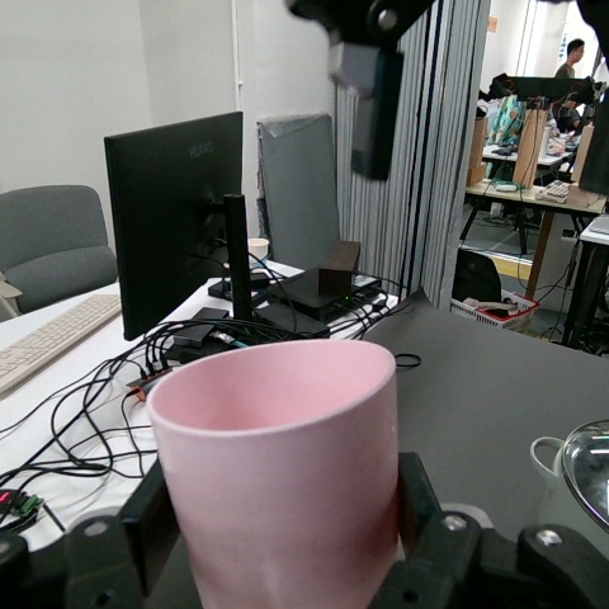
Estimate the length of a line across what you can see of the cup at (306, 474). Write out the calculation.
Actual size ~ 6.0 cm
Edges: (164, 474), (397, 474)
Apparent size = 397 - 164 = 233 px
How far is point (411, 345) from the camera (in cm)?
108.5
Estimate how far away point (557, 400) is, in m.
0.920
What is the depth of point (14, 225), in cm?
178.2
